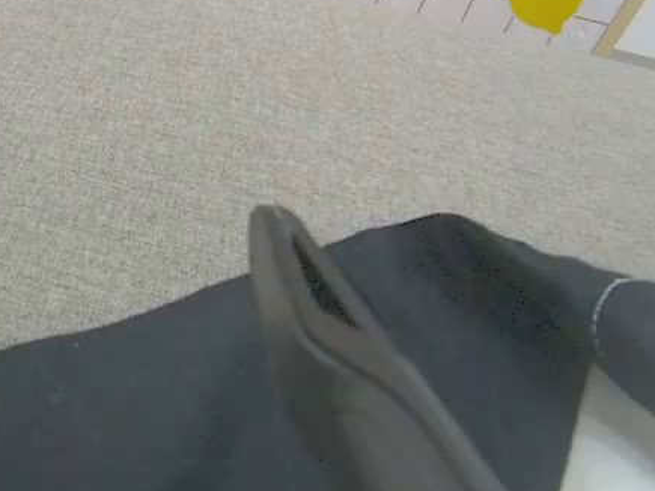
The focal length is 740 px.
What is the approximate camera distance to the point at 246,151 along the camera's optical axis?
0.253 m

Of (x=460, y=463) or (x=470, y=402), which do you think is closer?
(x=460, y=463)

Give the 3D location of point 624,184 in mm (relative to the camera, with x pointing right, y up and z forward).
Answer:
(102, 23, 314)

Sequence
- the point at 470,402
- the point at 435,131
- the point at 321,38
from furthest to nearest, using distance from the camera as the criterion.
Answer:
the point at 321,38 > the point at 435,131 > the point at 470,402

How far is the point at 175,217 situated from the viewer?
21.9cm

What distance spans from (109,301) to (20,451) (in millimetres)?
49

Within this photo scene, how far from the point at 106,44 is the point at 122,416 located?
16.5 cm

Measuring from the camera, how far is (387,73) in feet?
1.067

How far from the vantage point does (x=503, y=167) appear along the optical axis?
297mm

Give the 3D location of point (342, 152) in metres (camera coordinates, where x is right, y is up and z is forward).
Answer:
(0.004, 0.032, 0.271)

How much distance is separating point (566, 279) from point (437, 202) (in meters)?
0.051

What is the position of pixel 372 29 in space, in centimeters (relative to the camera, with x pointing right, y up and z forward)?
(2.0, 10.0, 35.9)

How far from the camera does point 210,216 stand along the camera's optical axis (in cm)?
22.5

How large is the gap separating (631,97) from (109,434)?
297 millimetres

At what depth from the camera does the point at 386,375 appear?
0.093 m

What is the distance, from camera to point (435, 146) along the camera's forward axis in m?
0.292

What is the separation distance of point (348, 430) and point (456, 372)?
11.7 centimetres

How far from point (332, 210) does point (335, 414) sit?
158 mm

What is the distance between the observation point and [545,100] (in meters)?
0.349

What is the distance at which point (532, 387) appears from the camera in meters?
0.217

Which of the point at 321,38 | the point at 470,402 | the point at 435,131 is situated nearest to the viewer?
the point at 470,402

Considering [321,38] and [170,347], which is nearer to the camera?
[170,347]

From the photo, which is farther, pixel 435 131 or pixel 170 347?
pixel 435 131
